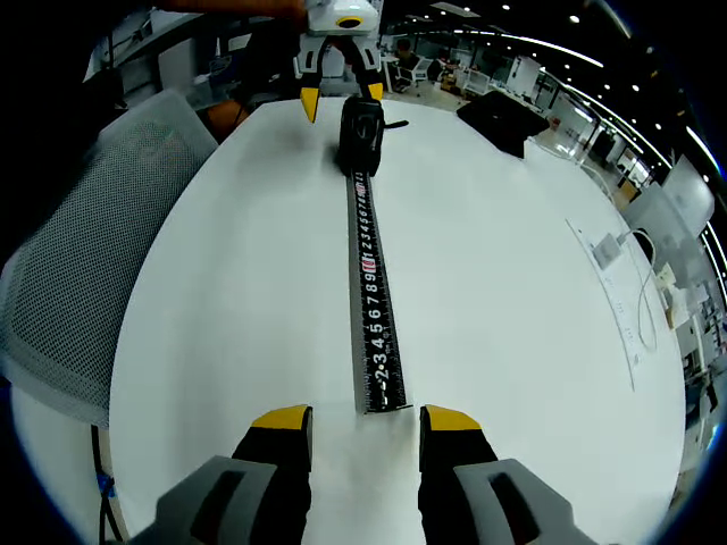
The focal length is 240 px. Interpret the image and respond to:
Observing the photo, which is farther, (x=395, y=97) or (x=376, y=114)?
(x=395, y=97)

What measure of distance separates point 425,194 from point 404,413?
0.224 metres

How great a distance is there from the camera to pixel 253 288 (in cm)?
16.9

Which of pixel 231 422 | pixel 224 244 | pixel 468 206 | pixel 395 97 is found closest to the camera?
pixel 231 422

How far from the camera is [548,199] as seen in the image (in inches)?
12.50

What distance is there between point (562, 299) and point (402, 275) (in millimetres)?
191

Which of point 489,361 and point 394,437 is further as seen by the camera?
point 489,361

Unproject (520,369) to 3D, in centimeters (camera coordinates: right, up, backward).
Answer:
(12.4, -6.4, -15.8)

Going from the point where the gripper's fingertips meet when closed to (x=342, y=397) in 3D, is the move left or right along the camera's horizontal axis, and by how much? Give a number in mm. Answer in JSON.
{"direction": "left", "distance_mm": 19}

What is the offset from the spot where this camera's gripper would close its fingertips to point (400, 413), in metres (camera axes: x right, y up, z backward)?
(0.017, -0.016, -0.011)

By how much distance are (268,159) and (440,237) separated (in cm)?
24.2

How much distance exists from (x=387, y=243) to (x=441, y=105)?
4.225 metres

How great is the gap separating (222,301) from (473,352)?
0.193 metres

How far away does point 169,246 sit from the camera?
7.11 inches

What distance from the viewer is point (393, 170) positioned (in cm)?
27.2

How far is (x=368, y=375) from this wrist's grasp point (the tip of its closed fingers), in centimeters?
1.5

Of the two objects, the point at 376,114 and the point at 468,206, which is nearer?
the point at 376,114

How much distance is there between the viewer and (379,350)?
14.4 centimetres

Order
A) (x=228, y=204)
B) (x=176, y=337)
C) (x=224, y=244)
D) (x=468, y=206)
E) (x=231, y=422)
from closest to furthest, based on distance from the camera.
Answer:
(x=231, y=422) < (x=176, y=337) < (x=224, y=244) < (x=228, y=204) < (x=468, y=206)

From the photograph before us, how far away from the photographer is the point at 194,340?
14.1cm

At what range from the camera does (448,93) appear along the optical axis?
11.266ft

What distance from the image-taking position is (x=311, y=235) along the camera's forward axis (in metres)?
0.202

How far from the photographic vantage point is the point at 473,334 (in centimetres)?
17.0

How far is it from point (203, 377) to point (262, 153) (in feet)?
0.966

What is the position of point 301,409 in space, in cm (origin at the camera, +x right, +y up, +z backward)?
(-3.0, -5.5, -9.9)

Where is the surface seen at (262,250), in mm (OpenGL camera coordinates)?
(-88, 34, -188)

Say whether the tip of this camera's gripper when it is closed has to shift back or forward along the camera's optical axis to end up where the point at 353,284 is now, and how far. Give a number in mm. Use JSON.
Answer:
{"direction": "forward", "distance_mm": 50}
